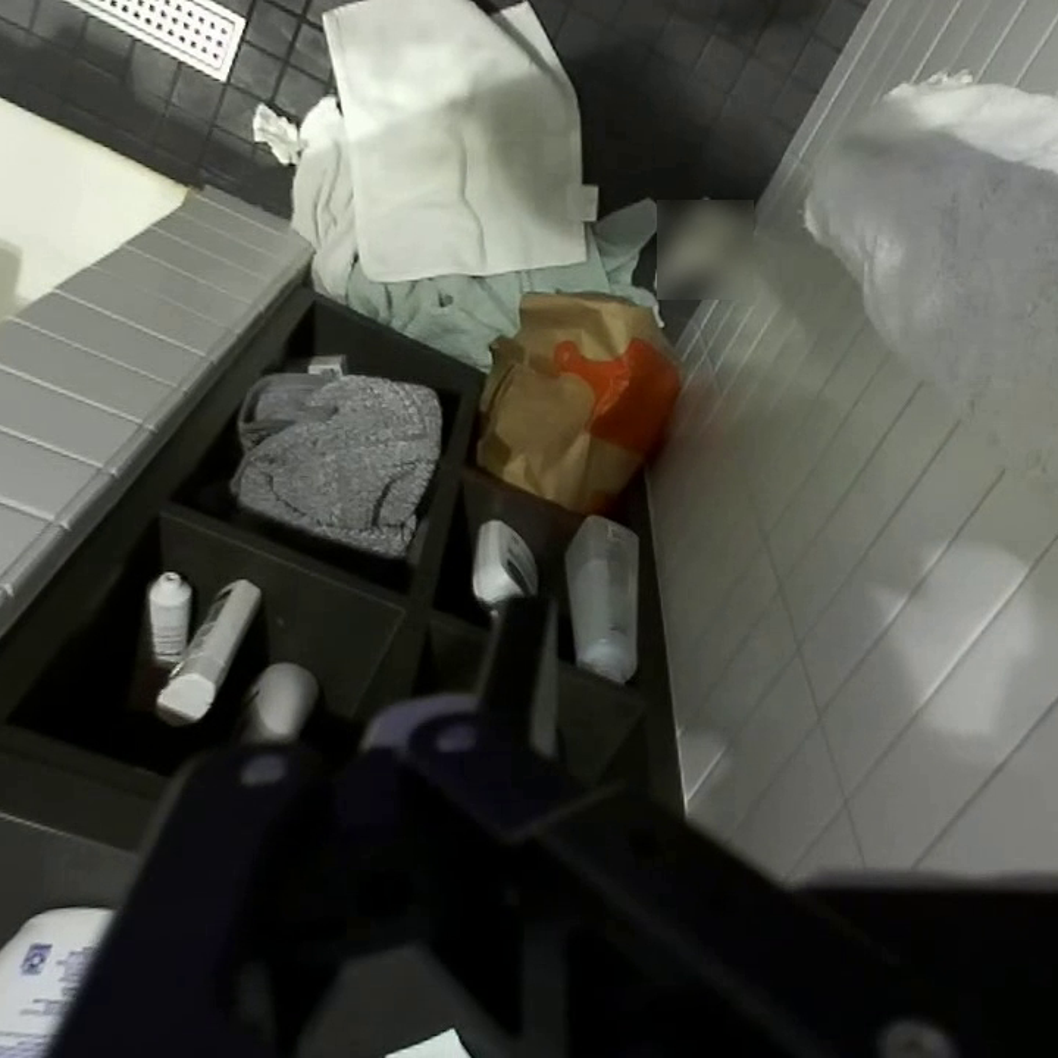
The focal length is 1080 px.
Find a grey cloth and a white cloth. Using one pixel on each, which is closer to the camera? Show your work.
Grey cloth: pixel (341, 438), depth ≈ 93.8 cm
White cloth: pixel (459, 108), depth ≈ 121.5 cm
Compare the depths: 93.8 < 121.5
Closer: grey cloth
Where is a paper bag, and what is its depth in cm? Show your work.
Pixel: (584, 376)
Edges: (538, 493), (612, 297)
Size in the image = √((612 - 538)² + (493 - 297)²) = 210 px
Real size ≈ 21.5 cm
Distance = focal length · real size / size in the image = 1080 · 21.5 / 210 = 110.6 cm
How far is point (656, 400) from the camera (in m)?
1.197
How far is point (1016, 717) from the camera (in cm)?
50.6
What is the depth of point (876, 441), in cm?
76.4
